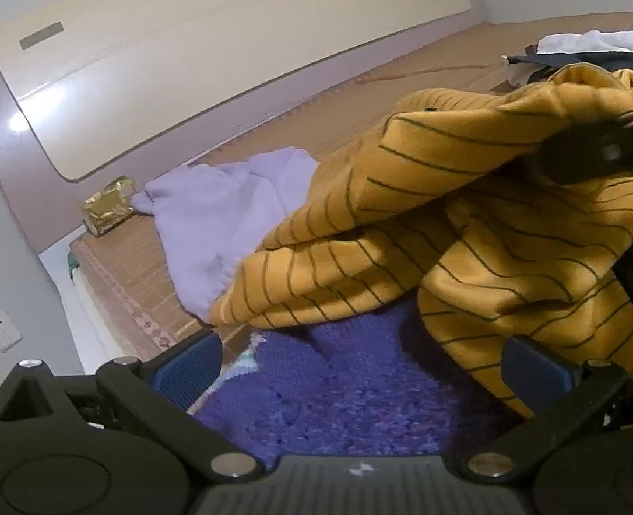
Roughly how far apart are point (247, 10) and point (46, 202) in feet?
2.280

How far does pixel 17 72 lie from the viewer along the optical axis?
28.53 inches

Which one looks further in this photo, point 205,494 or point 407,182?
point 407,182

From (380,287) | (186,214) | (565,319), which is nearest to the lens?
(565,319)

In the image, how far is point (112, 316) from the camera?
1.580 feet

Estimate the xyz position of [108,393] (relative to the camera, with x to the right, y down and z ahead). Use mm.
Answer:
(-46, 29, 84)

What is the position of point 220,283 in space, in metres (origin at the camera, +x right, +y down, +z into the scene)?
(-0.088, 0.024, 0.395)

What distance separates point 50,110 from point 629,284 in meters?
0.990

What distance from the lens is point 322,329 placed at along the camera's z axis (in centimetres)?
25.7

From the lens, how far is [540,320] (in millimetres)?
171

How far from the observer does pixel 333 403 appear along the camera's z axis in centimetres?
22.5

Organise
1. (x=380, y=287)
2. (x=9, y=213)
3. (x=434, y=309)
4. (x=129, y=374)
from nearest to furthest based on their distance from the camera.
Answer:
(x=129, y=374) < (x=434, y=309) < (x=380, y=287) < (x=9, y=213)

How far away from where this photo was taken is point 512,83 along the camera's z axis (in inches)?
24.47

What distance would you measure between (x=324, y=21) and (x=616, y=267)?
120.3 centimetres

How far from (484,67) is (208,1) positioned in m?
0.700

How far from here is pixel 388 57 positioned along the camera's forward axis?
128.4cm

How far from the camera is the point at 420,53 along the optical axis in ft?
4.102

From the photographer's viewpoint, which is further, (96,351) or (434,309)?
(96,351)

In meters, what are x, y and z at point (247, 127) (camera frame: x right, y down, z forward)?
(-0.171, -0.310, 1.020)

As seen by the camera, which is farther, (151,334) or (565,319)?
(151,334)

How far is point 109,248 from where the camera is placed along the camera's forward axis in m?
0.681

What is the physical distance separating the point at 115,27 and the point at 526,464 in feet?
3.567

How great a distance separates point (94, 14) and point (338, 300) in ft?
3.188
